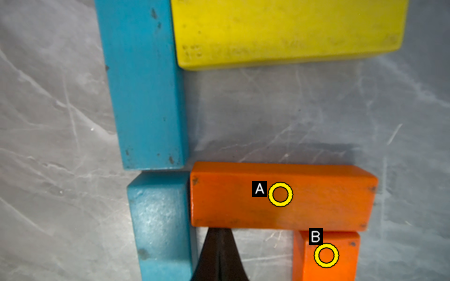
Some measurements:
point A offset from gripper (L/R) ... right by 0.028 meters
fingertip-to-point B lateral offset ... right by 0.057 meters
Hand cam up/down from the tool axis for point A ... up
